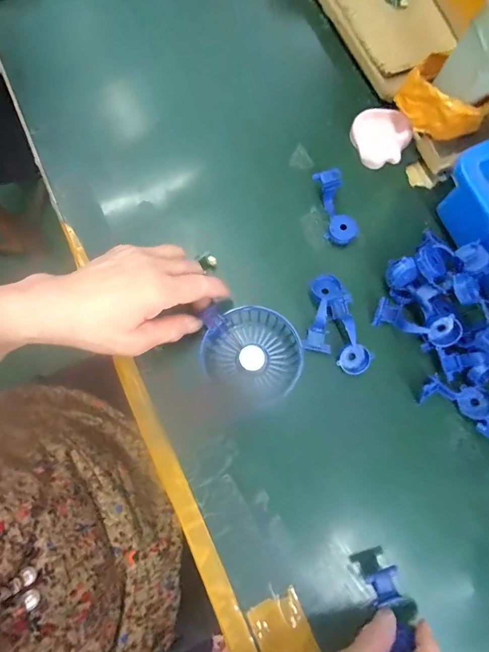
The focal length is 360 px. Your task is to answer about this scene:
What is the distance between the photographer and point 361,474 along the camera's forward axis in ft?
1.290

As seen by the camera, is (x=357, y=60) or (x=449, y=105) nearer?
(x=449, y=105)

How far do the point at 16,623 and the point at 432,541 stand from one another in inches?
13.46

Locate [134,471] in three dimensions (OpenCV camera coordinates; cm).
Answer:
(-12.5, 16.6, 41.2)

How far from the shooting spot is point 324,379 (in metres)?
0.388

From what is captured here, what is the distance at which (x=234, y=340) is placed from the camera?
1.161 ft

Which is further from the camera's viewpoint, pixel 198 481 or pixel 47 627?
pixel 198 481

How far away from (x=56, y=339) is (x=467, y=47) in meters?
0.426

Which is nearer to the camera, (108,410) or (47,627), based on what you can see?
(47,627)

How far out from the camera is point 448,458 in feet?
1.106

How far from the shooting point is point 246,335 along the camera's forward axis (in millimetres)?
353

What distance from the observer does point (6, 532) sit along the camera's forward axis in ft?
0.802

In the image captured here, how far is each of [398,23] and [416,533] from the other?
0.546 m

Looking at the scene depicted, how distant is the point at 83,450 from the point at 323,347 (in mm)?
270

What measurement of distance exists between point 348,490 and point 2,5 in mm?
718

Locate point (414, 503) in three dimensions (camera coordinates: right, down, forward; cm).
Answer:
(16.7, 17.5, 35.5)

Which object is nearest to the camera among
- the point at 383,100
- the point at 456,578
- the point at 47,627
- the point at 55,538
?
the point at 47,627

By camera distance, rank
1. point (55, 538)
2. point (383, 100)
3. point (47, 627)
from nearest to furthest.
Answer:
1. point (47, 627)
2. point (55, 538)
3. point (383, 100)

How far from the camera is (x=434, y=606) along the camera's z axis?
334 millimetres

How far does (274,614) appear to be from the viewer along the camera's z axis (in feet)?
1.004

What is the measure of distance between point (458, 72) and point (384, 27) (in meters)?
0.131

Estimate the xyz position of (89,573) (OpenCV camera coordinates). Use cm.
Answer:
(-12.4, 19.9, 28.9)

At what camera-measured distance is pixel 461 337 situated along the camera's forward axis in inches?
13.00
